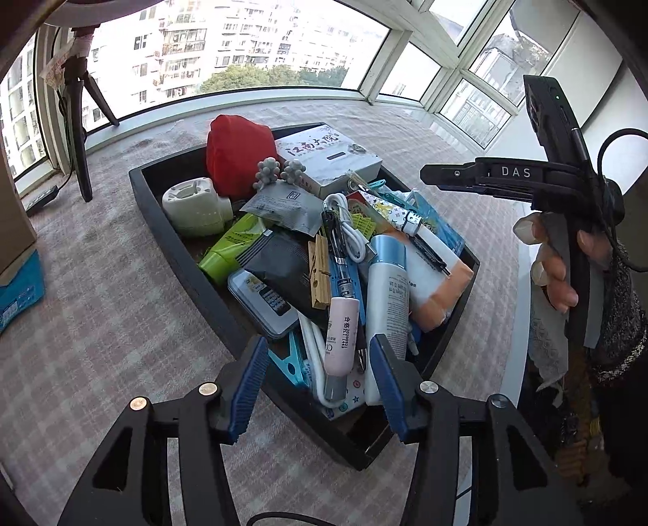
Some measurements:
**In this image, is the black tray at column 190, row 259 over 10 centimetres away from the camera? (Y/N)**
Y

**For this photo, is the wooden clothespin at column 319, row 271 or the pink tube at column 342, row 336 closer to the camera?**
the pink tube

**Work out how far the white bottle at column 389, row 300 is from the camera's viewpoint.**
19 centimetres

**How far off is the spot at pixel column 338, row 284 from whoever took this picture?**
19 centimetres

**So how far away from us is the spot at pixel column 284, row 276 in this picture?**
18 centimetres

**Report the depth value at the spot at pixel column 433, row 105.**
109 centimetres

